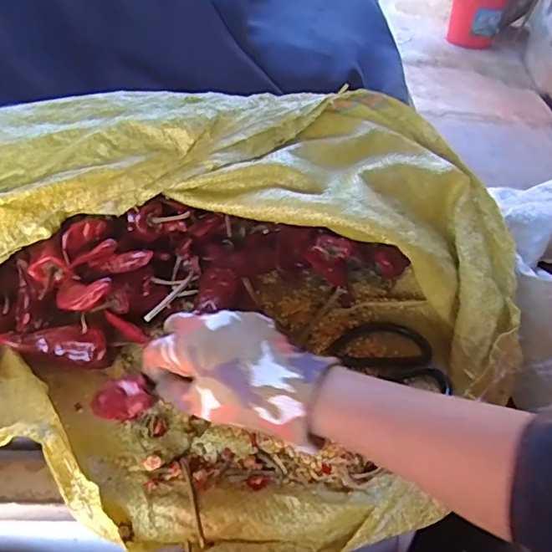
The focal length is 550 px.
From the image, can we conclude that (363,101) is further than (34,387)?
Yes

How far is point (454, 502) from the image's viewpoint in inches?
13.18

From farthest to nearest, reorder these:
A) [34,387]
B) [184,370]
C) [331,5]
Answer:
[331,5], [34,387], [184,370]

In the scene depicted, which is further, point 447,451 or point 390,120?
point 390,120

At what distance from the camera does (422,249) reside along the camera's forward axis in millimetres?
437

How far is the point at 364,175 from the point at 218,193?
12.9 centimetres

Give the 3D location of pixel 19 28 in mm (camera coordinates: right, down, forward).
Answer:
(-241, -233, 515)

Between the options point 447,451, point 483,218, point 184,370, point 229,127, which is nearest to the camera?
point 447,451

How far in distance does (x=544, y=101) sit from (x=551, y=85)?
5.6 centimetres

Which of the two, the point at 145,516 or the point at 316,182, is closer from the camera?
the point at 145,516

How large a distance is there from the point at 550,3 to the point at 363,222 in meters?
1.979

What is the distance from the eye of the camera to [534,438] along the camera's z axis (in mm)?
313

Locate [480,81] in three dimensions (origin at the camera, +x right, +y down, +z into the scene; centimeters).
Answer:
(78.4, -74.5, 209.9)

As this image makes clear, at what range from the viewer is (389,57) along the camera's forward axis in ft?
2.137

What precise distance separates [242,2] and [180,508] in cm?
49.2

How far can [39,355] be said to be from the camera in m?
0.445

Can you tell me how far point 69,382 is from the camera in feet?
1.446

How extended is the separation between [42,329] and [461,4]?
232.9 centimetres

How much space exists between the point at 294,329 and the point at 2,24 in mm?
391

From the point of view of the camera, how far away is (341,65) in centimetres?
59.7

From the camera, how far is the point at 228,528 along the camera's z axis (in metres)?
0.388

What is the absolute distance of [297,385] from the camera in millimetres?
340

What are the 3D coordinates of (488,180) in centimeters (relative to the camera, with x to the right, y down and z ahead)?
(64.5, -29.0, 165.9)
